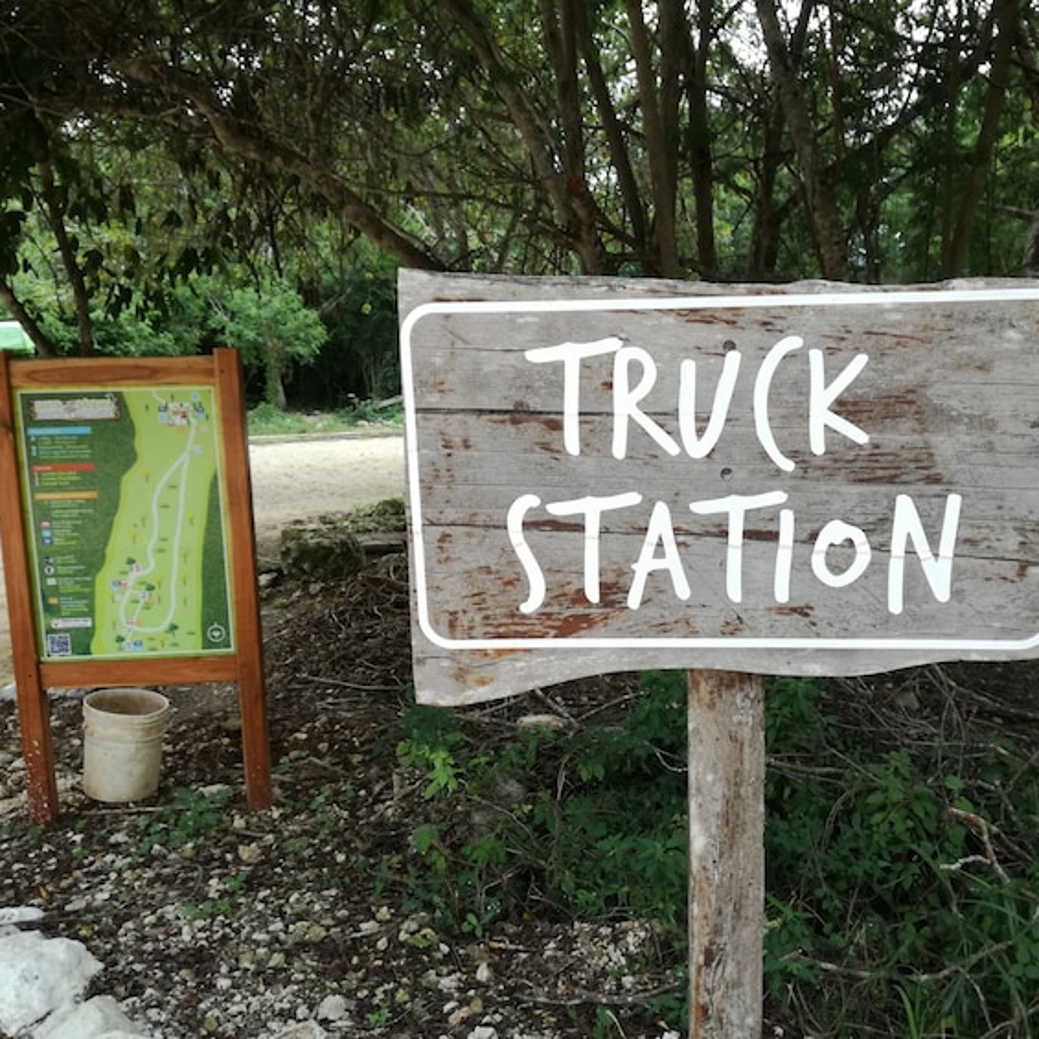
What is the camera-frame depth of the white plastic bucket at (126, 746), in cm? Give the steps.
Edges: (126, 688), (126, 804)
Actual span across the line of sight ~ 39.5 cm
Apparent span = 804 - 688 = 116 px
Focal length ~ 1040 px
Depth = focal length * actual span / apparent span = 1040 * 39.5 / 116 = 354.1 cm
